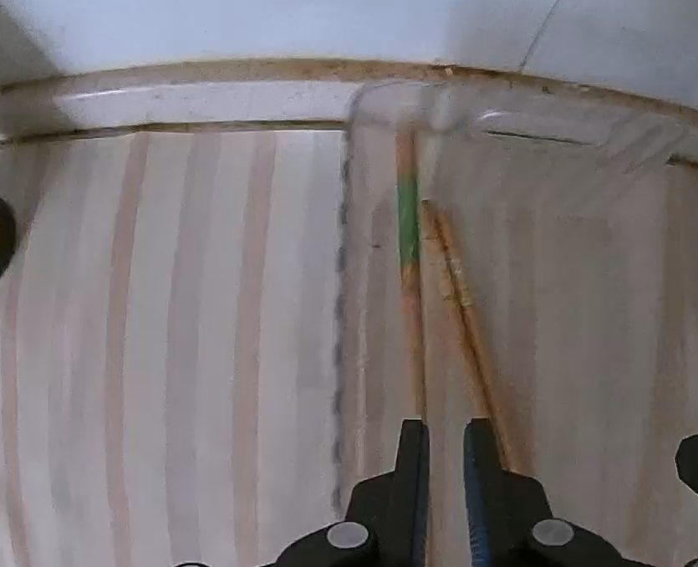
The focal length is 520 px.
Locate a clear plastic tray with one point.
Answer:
(519, 126)

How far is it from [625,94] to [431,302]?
0.158 m

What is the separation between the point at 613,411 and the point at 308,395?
0.558 ft

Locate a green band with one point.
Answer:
(408, 235)

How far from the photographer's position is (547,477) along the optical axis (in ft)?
0.817

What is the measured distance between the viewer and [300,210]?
278 mm

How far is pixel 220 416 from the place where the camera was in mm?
263

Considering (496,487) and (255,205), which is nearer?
(496,487)

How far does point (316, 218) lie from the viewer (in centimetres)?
27.7

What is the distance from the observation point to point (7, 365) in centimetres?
27.1

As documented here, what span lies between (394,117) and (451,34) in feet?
0.219

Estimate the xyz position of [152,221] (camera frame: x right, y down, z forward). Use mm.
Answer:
(-115, -36, 281)

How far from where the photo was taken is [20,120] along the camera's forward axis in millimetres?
278

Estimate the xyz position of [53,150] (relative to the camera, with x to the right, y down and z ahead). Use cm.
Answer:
(-19.9, -8.7, 29.1)

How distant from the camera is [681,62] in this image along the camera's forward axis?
19.5 centimetres

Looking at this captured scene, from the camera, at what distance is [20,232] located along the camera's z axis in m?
0.284

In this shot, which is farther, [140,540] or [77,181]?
[77,181]

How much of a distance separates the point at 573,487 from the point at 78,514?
0.960ft
